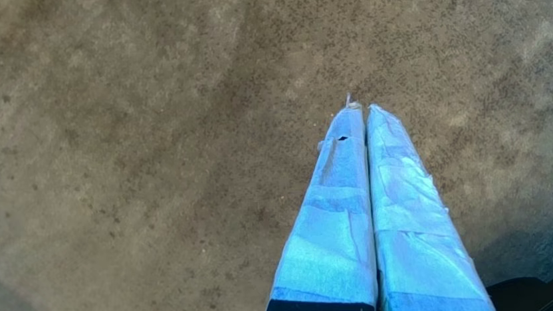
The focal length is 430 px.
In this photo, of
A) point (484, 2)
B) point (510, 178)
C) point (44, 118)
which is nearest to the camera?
point (484, 2)

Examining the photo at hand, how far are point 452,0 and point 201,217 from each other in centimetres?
39.6

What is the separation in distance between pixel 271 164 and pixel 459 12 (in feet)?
0.926

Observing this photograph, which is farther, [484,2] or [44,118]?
[44,118]

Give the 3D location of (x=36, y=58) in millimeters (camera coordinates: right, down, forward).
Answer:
(-280, -114, 531)

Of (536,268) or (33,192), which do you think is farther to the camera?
(33,192)

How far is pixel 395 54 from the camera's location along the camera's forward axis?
0.482m

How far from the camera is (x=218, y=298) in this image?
57.2 cm

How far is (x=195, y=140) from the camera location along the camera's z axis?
53.0 cm

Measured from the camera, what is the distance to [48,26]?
0.521 metres

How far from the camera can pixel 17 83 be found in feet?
1.773

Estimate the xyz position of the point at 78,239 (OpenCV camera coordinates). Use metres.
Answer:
(-0.249, 0.106, 0.576)

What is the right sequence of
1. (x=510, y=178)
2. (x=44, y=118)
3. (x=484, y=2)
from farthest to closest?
(x=44, y=118)
(x=510, y=178)
(x=484, y=2)

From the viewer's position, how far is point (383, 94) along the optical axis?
19.38 inches

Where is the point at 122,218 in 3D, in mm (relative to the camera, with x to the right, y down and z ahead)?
(-191, 79, 563)

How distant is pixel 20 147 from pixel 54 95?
0.266 feet

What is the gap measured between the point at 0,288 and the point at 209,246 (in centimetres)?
28.4

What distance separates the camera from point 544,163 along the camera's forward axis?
488 mm

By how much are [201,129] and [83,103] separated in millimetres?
143

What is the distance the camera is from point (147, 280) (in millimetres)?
578

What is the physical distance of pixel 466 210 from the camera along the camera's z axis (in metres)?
0.511

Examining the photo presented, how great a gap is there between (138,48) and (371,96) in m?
0.278

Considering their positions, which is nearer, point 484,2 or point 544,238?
point 484,2
